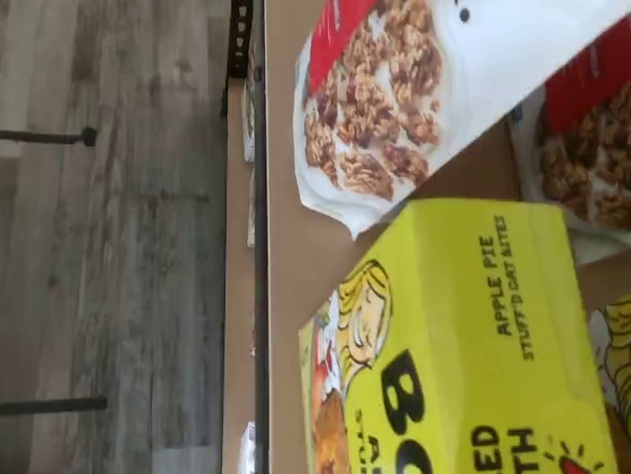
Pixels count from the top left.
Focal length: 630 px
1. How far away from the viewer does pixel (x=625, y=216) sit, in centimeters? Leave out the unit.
31
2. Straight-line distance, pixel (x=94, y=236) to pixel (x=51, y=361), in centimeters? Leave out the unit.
21
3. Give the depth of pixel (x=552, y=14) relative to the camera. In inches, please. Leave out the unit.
7
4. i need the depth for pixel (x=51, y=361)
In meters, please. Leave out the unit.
0.98
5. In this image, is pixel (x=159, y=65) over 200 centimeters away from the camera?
No
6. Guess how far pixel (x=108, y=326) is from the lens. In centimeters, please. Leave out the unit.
101
